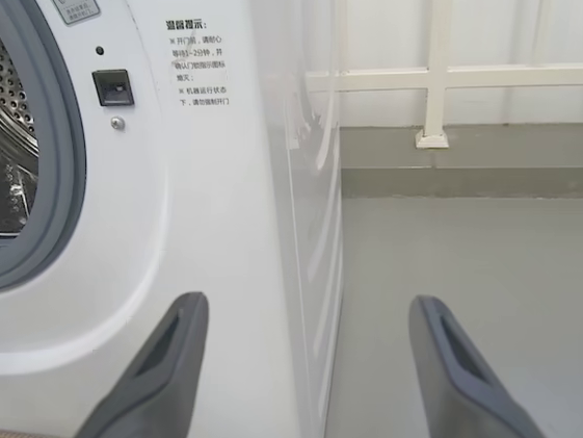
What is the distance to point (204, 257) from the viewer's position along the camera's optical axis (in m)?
0.344

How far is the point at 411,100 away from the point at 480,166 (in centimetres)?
22.9

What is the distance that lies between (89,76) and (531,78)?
93.9 centimetres

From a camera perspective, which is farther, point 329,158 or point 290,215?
point 329,158

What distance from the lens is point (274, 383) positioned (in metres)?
0.399

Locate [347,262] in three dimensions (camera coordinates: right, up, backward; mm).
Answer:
(104, -78, -907)

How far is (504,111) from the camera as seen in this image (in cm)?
113.1

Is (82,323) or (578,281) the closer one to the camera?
(82,323)

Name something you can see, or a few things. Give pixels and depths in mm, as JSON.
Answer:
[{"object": "white railing", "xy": [563, 74], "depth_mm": 991}]

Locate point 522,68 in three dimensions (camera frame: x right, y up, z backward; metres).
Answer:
(0.460, 0.299, -0.998)

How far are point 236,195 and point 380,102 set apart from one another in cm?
89.5

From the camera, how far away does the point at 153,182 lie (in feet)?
1.119

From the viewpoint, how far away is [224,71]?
27.6 centimetres

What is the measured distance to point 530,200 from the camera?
1.022 metres

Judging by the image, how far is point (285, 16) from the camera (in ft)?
1.065

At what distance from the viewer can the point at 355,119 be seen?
1.178 m

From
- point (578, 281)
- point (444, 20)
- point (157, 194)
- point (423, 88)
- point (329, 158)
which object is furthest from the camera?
point (423, 88)

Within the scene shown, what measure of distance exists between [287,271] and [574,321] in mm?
567
